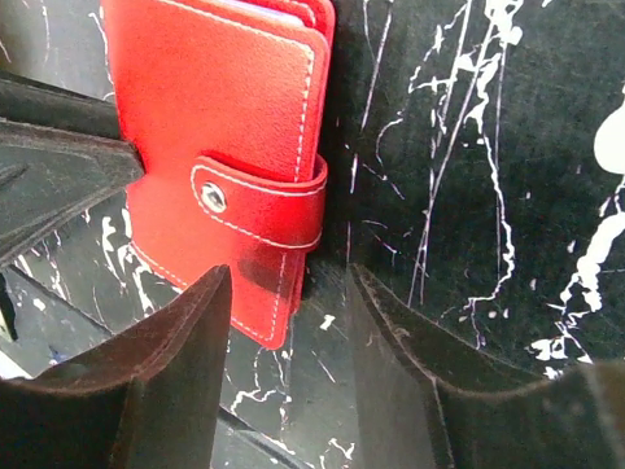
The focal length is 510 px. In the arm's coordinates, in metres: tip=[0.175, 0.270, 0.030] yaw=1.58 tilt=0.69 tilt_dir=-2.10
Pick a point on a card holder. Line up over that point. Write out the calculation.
Card holder: at (218, 55)
Where the gripper would land: (287, 277)
Gap right in the picture: about -0.018 m
Gap up in the picture: about 0.062 m
Picture right, in the arm's axes = (cos(yaw), sin(yaw)) = (cos(1.58), sin(1.58)) = (-0.009, 1.000)
Picture up, in the arm's axes = (-sin(yaw), cos(yaw)) = (-1.000, -0.009)
Move = gap right * picture right + gap up * picture up = -0.018 * (-0.009, 1.000) + 0.062 * (-1.000, -0.009) = (-0.062, -0.019) m
Target = tip + move = (0.175, 0.270) + (-0.062, -0.019) = (0.113, 0.251) m
Length of the move = sqrt((-0.062)^2 + (-0.019)^2) = 0.065 m
Lined up before moving (within 0.02 m)? 0.065 >= 0.02, so no
